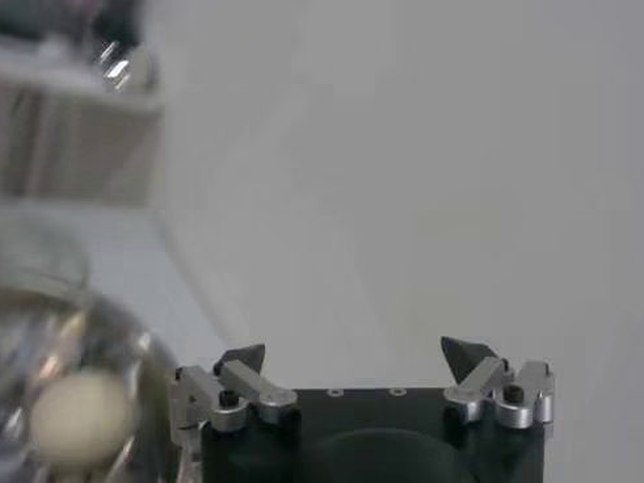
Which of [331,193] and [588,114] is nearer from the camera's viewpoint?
[588,114]

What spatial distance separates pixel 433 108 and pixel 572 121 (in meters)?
0.141

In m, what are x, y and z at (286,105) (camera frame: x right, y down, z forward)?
(-0.050, -0.193, 0.622)

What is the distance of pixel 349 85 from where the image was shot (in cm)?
54.1

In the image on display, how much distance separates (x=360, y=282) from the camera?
532 mm

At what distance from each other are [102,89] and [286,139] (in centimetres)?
43.0

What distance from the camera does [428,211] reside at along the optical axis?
1.524ft

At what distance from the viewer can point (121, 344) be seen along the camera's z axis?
1.249 ft

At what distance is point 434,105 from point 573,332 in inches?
10.32

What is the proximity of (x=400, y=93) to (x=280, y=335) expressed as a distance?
14.65 inches

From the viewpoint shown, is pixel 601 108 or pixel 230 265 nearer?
pixel 601 108

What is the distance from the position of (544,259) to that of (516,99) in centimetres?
15.2

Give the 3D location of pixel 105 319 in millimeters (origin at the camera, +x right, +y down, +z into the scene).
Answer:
(-193, 70, 390)

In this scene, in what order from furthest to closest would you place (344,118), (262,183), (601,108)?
(262,183) > (344,118) > (601,108)

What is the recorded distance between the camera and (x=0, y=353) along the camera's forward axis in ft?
1.214

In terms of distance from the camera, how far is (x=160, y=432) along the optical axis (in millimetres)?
345

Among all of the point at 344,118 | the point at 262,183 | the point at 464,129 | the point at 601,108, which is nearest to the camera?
the point at 601,108

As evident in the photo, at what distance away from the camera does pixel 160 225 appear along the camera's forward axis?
0.894 m

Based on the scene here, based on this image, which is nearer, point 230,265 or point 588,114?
point 588,114

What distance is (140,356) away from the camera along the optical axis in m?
0.373

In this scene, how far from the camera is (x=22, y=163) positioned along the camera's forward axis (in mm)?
1352

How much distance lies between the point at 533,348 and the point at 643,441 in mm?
105

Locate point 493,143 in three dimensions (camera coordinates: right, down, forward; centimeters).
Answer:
(16.7, -9.5, 41.5)
